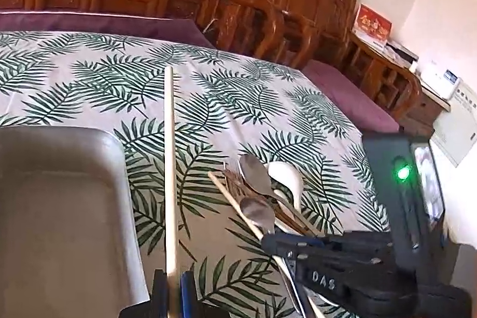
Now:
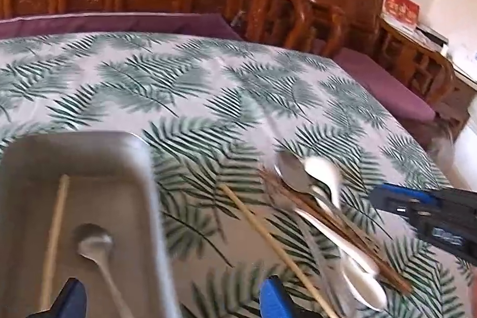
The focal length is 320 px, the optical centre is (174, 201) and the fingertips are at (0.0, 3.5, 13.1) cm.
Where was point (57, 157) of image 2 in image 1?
[33, 151]
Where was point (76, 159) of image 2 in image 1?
[52, 153]
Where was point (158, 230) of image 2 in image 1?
[130, 225]
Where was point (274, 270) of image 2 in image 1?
[237, 265]
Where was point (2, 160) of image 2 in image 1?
out of view
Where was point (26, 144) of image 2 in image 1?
[3, 137]
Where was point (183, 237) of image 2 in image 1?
[150, 232]
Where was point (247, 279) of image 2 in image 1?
[211, 274]
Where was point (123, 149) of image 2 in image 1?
[97, 146]
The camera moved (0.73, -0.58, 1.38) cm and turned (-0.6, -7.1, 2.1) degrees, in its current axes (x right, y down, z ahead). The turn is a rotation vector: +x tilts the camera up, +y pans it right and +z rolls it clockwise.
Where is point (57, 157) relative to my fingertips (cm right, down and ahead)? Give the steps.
Match in image 1: (33, 151)
Lens distortion: too large to triangulate
Depth by eye ≈ 26.6 cm
Right of the camera ≈ -10.3 cm
Down from the camera ≈ -3.9 cm
Offset = (right, down, depth) - fingertips = (-10.3, -3.9, 26.6) - (0.0, 3.5, 13.1) = (-10.3, -7.4, 13.5) cm
Would the fingertips close on that exact spot? no
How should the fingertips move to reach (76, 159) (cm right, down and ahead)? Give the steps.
Match in image 1: (52, 153)
Lens distortion: too large to triangulate
Depth by eye ≈ 27.2 cm
Right of the camera ≈ -8.7 cm
Down from the camera ≈ -3.7 cm
Offset = (right, down, depth) - fingertips = (-8.7, -3.7, 27.2) - (0.0, 3.5, 13.1) = (-8.7, -7.2, 14.1) cm
Would the fingertips close on that exact spot? no
